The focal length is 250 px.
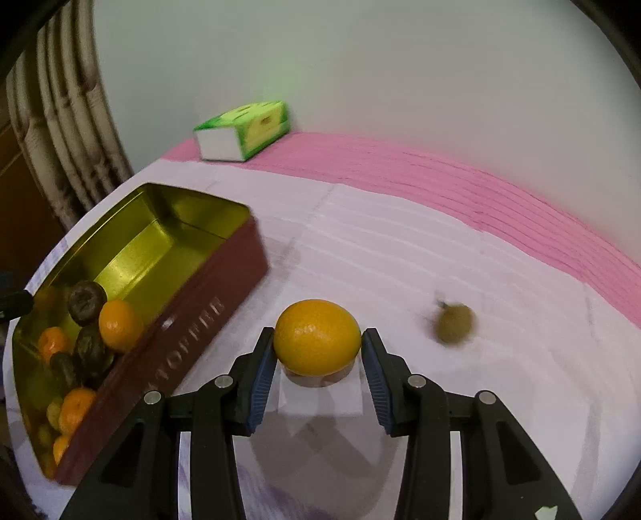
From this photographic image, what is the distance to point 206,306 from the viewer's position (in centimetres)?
12.7

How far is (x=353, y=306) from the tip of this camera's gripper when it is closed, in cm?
3.7

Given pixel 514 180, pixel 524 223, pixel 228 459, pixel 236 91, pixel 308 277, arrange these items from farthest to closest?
pixel 236 91 > pixel 514 180 > pixel 524 223 > pixel 308 277 > pixel 228 459

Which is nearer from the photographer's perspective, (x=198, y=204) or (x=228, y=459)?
(x=228, y=459)

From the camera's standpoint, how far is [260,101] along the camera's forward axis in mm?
358

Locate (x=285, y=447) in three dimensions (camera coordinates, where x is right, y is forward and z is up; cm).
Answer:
(-1.7, 10.1, -9.0)

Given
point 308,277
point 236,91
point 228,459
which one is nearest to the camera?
point 228,459

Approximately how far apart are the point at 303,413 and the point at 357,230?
145mm

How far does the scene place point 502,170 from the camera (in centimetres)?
24.9

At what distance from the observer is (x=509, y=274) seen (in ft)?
0.529

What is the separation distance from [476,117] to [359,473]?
376mm

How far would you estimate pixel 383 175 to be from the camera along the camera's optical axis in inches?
10.31

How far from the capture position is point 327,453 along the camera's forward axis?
9.8 cm

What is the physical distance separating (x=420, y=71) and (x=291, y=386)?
14.34 inches

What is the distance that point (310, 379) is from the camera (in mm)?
126

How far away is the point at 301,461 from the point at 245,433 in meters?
0.056

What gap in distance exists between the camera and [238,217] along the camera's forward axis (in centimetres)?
16.1

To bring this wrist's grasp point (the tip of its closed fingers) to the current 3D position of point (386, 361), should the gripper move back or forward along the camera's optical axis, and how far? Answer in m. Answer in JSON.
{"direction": "back", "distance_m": 0.039}

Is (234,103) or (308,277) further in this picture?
(234,103)

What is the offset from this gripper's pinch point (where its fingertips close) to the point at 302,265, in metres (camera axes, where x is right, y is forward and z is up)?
(-0.013, 0.051, 0.041)

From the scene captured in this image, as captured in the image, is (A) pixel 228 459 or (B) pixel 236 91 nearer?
(A) pixel 228 459

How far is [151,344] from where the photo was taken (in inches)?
3.79

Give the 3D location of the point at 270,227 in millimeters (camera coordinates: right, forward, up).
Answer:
(-42, 212, 39)

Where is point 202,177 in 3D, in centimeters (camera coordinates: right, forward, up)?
(-16.1, 29.8, 13.1)

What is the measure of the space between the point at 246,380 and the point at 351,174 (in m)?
0.246

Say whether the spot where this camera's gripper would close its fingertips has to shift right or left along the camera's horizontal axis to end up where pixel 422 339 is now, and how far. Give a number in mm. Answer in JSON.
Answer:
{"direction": "right", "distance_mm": 62}

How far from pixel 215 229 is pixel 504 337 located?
23.8 cm
